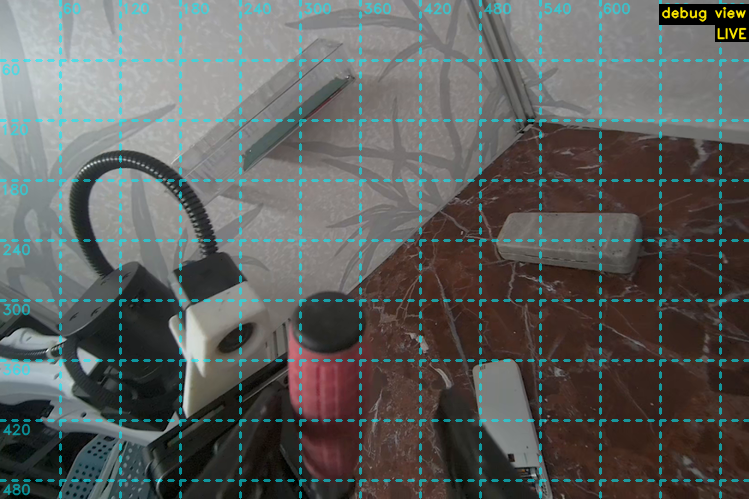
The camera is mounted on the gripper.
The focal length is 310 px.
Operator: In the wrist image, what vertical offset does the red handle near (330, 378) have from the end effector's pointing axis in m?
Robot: 0.02 m up
